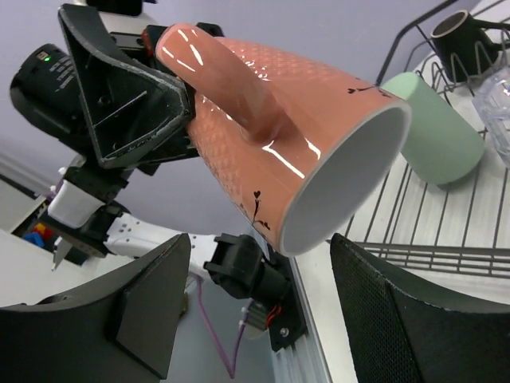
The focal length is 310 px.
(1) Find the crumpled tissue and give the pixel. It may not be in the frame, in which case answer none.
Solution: none
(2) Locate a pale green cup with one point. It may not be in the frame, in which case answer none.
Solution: x=434, y=132
